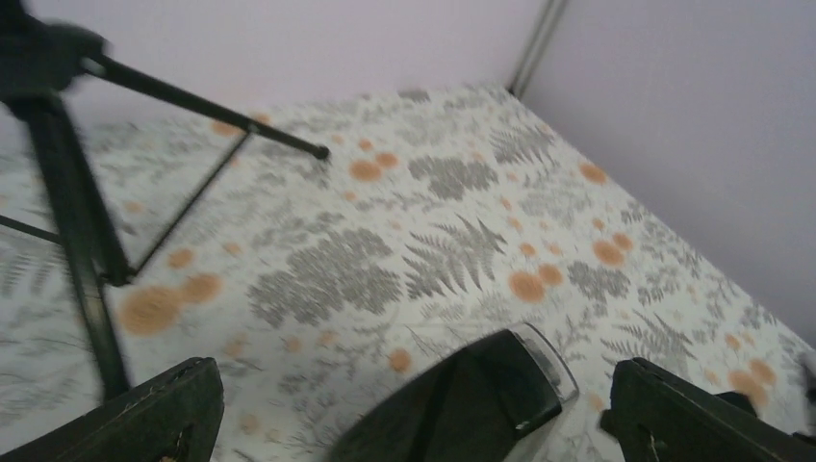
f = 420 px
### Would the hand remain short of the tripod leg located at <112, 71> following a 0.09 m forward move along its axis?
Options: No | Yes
Yes

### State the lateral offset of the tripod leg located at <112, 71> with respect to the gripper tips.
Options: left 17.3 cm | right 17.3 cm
left 17.3 cm

